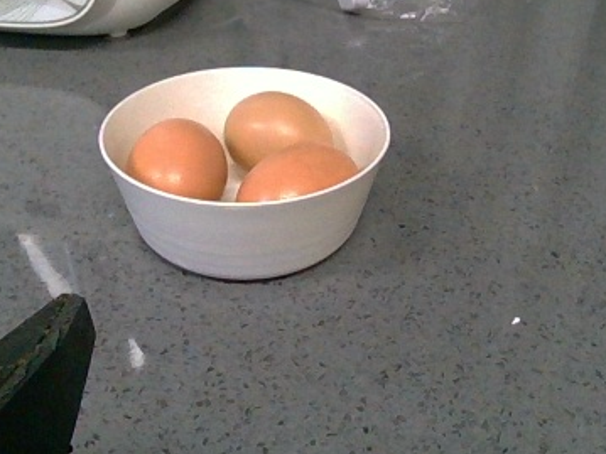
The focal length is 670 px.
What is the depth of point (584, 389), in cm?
22.4
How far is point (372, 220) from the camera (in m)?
0.307
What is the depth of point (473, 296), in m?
0.263
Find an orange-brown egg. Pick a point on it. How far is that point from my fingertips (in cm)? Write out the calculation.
Where the fingertips would meet: at (351, 316), depth ≈ 10.0 cm
Orange-brown egg: at (269, 122), depth ≈ 30.0 cm
Ahead = object depth − fingertip depth = 30.0 − 10.0 = 20.0 cm
Right of the fingertips ≈ -2.1 cm
Down from the fingertips ≈ -4.2 cm
Straight-line distance = √(ahead² + right² + down²) = √(20.0² + (-2.1)² + (-4.2)²) = 20.5 cm
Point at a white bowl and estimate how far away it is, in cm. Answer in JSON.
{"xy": [232, 240], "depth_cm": 24.6}
